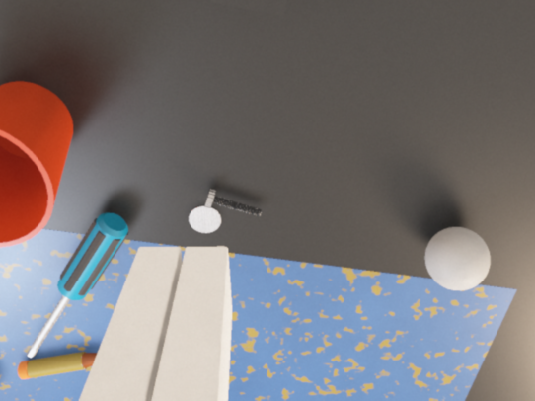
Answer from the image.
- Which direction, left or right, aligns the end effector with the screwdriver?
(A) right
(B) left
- B
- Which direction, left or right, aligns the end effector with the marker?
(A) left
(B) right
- A
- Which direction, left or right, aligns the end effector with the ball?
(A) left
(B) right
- B
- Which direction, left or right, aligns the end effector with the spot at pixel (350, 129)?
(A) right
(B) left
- A
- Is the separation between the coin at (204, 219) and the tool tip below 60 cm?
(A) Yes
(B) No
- A
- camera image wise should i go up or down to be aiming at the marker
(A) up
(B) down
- B
